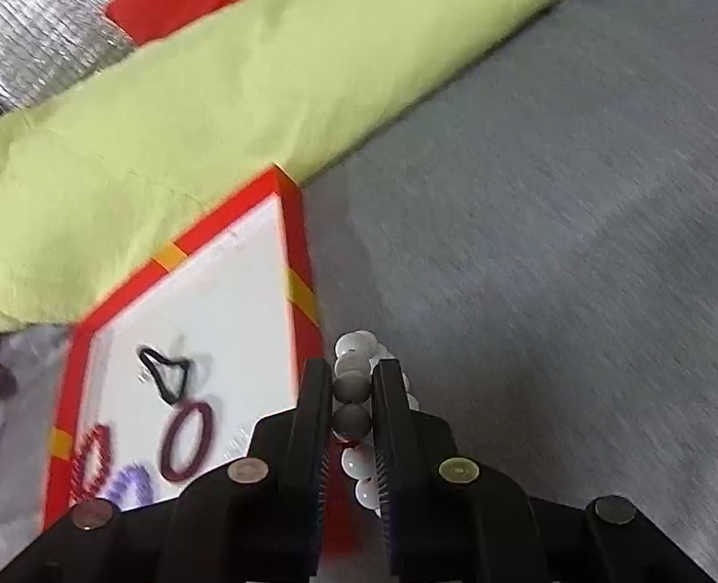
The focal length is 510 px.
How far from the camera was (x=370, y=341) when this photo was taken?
0.14 m

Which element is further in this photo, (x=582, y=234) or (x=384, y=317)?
(x=384, y=317)

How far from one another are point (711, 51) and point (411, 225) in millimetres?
207

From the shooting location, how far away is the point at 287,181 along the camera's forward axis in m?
0.35

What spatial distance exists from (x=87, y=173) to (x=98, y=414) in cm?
20.8

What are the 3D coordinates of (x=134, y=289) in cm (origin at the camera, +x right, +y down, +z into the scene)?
(-19.7, 0.1, 41.8)

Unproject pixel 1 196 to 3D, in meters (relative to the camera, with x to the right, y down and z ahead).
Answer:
(-0.375, -0.090, 0.430)

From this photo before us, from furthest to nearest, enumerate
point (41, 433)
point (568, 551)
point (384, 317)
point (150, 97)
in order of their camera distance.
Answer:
point (41, 433) > point (150, 97) > point (384, 317) > point (568, 551)

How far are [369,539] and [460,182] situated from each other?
193 millimetres

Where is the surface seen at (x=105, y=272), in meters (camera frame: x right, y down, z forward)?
(-0.241, -0.014, 0.442)

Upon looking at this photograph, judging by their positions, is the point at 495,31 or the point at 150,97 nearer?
the point at 495,31

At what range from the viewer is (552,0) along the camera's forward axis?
30.4cm

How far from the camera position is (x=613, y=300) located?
0.19 metres

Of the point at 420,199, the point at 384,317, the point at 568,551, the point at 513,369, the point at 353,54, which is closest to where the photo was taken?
the point at 568,551

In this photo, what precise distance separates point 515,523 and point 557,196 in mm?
200

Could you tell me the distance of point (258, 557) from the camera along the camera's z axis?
71 millimetres

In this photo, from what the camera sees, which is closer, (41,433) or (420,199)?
(420,199)

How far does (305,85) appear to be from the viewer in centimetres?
33.8

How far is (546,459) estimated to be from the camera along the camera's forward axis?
175mm

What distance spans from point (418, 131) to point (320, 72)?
82 mm

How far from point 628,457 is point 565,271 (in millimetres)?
89

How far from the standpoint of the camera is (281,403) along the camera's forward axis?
0.864ft

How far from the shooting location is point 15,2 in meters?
0.71
